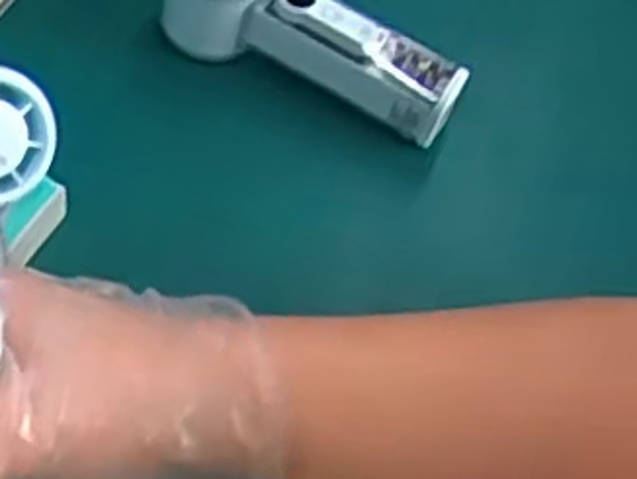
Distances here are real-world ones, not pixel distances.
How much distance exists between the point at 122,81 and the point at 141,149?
1.78 inches

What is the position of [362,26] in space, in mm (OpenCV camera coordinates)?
(20, -95, 507)

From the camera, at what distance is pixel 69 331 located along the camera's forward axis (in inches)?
12.60

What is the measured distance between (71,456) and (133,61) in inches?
11.30

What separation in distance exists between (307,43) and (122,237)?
178 mm

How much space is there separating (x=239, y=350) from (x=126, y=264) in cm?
30.3

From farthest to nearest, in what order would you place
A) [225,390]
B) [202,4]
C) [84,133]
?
[84,133]
[202,4]
[225,390]

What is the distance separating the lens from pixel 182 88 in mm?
557

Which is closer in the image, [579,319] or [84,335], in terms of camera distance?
[84,335]

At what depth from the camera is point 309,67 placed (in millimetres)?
523

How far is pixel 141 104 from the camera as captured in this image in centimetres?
56.6

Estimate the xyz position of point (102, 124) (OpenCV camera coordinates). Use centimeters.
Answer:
(-11.1, -5.9, 57.6)

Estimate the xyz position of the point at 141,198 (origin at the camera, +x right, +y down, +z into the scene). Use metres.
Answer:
(-0.096, -0.022, 0.609)

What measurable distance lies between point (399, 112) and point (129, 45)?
135 millimetres

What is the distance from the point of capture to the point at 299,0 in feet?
1.660

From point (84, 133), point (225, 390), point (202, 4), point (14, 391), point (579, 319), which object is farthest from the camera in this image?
point (84, 133)

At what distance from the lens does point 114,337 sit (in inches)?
12.94

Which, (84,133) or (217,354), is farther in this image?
(84,133)

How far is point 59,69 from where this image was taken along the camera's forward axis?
551 millimetres

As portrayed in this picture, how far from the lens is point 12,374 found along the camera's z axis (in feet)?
0.979

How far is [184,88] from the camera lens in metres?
0.556
